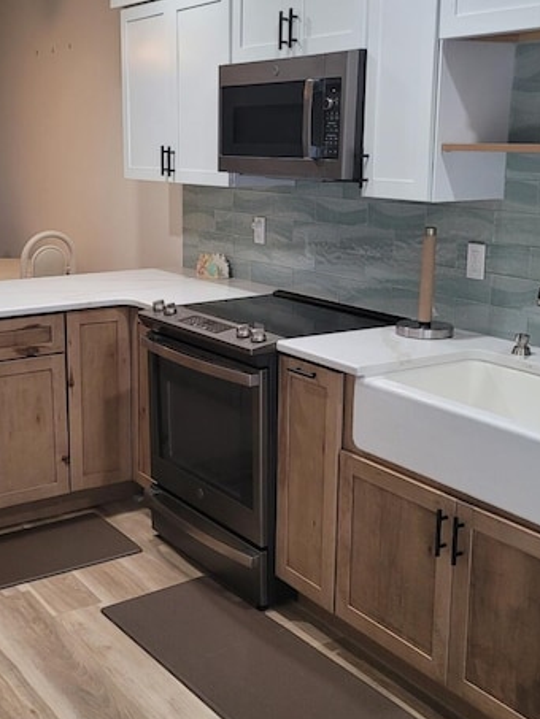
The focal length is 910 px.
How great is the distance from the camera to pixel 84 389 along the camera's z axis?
3.66 m

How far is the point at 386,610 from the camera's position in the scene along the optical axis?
103 inches

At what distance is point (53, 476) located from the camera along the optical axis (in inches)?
144

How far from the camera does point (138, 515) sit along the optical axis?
382 cm

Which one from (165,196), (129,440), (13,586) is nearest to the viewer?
(13,586)

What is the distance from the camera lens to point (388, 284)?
10.9ft

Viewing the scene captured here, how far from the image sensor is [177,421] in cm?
337

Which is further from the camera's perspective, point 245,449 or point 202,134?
point 202,134

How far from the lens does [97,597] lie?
3114mm

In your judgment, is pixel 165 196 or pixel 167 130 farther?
pixel 165 196

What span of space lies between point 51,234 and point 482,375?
8.82 ft

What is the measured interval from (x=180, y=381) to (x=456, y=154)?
1.25m

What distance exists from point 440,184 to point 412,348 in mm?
494

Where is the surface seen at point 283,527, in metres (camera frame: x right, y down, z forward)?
(0.04, 0.54, 2.97)

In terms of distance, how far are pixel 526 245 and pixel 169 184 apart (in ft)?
7.18

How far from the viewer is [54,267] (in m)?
4.77

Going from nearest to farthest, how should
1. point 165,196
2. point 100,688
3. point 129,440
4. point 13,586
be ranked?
point 100,688 → point 13,586 → point 129,440 → point 165,196

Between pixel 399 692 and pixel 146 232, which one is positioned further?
pixel 146 232

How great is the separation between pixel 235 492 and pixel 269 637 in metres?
0.48

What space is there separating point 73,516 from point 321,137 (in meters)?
1.88

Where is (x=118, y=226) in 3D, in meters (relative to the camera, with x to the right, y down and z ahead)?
(-0.86, -0.76, 5.08)

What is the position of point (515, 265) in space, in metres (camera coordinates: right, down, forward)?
(0.74, -0.29, 2.85)

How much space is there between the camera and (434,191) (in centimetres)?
274
